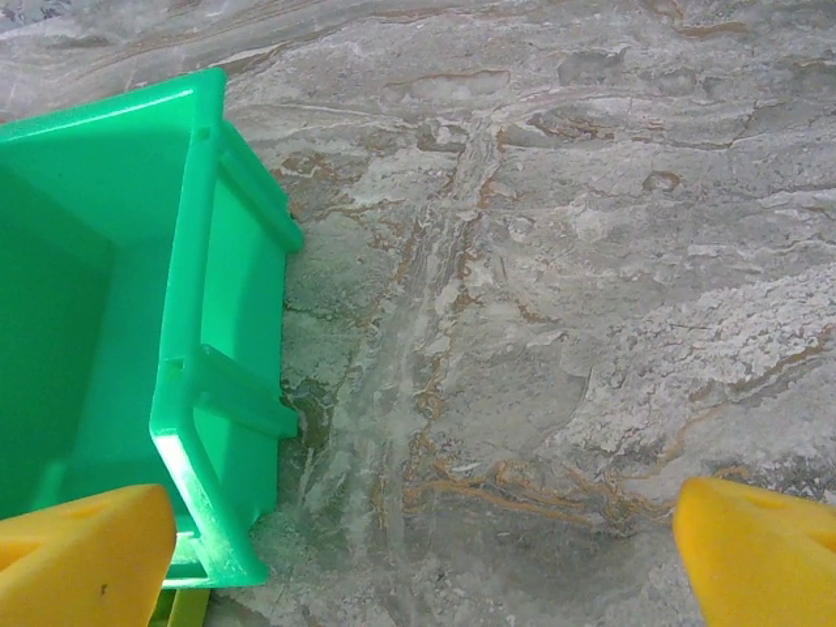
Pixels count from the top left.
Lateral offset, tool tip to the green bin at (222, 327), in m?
0.073 m left
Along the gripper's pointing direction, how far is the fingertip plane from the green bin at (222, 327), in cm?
9.7 cm
